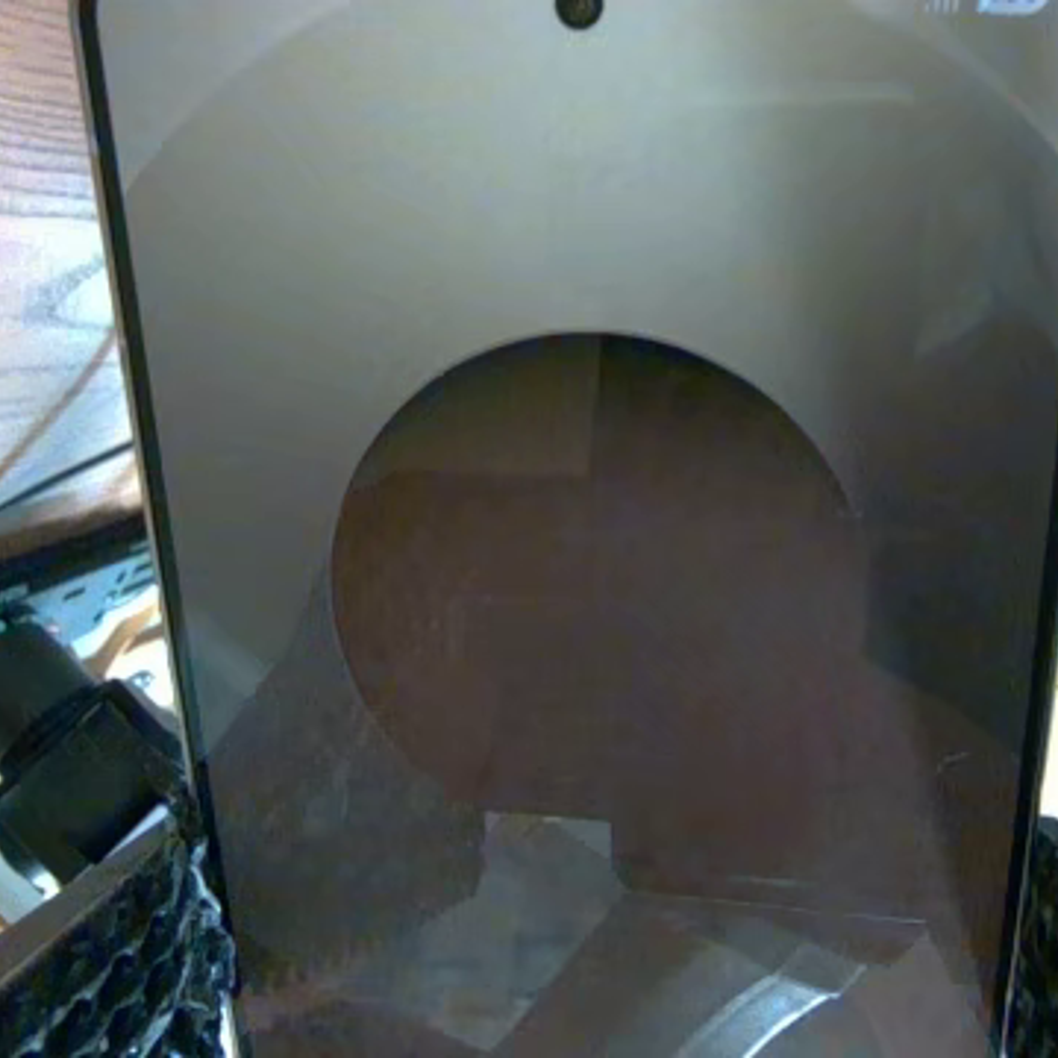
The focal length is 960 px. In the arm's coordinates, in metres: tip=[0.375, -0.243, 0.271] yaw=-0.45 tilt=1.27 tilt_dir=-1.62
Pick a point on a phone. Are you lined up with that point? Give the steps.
Phone: pixel (609, 277)
Where the gripper would land if lowered straight down: (629, 868)
Gap right in the picture ≈ 0.041 m, ignoring height (the point only appears left of the landing spot because of the viewpoint)
Gap up in the picture ≈ 0.019 m
Picture right, in the arm's axes = (cos(yaw), sin(yaw)) = (cos(-0.45), sin(-0.45)) = (0.900, -0.435)
Picture up, in the arm's axes = (-sin(yaw), cos(yaw)) = (0.435, 0.900)
Move = gap right × picture right + gap up × picture up = 0.041 × (0.900, -0.435) + 0.019 × (0.435, 0.900) = (0.045, -0.001) m
New position = tip + move = (0.375, -0.243) + (0.045, -0.001) = (0.420, -0.244) m
Length of the move = √(0.045² + (-0.001)²) = 0.045 m
Lined up (within 0.02 m)? 0.045 ≥ 0.02, so no
